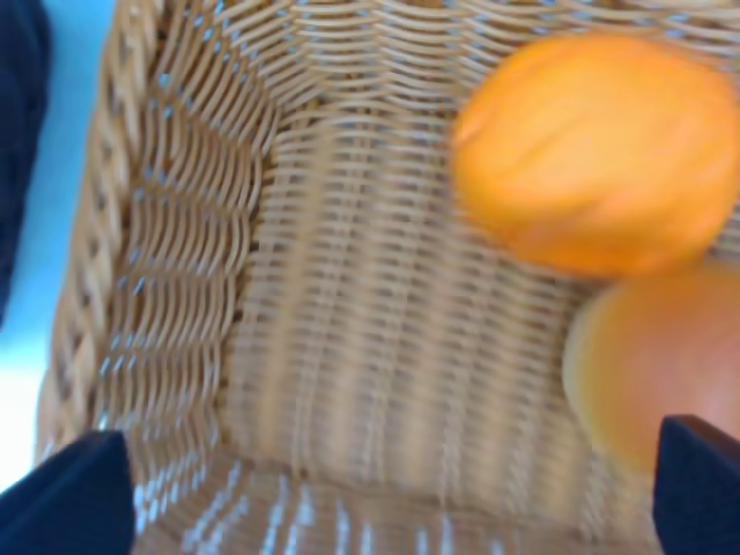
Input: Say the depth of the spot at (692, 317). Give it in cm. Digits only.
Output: 18.2
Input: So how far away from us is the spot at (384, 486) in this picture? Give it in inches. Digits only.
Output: 9.0
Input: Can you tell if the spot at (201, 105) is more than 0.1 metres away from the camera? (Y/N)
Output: Y
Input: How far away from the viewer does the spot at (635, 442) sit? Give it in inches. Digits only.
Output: 7.4
